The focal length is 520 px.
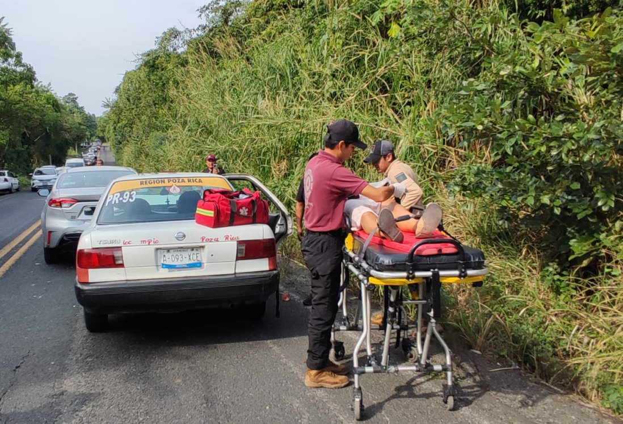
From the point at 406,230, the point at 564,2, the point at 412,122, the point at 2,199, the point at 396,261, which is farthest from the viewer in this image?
the point at 2,199

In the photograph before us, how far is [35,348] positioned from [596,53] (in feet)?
17.9

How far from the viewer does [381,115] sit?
25.7 ft

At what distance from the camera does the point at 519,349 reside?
4352 millimetres

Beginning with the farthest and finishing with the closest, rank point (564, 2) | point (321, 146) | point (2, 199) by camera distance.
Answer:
1. point (2, 199)
2. point (321, 146)
3. point (564, 2)

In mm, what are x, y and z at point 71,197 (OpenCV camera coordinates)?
(-3898, -231, 8406)

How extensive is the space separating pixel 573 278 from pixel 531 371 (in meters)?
1.19

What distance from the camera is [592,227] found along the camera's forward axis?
4664mm

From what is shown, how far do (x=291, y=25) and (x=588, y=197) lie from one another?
857 cm

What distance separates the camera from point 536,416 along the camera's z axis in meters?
3.45

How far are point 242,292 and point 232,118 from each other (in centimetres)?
757

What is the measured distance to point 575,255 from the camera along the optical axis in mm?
4633

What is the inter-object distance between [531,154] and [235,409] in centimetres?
315

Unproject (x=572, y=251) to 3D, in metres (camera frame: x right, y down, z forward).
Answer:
(2.54, 0.39, 5.05)

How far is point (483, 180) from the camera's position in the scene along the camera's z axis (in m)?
4.73

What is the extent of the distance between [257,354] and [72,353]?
1.67 meters

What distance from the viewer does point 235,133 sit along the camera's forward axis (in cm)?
1103

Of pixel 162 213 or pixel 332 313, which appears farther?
pixel 162 213

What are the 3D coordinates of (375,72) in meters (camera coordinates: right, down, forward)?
(1.02, -2.21, 8.17)

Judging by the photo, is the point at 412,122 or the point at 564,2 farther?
the point at 412,122

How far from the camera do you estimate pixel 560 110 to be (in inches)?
194

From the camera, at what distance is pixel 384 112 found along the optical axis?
776 centimetres

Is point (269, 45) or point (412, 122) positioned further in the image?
point (269, 45)
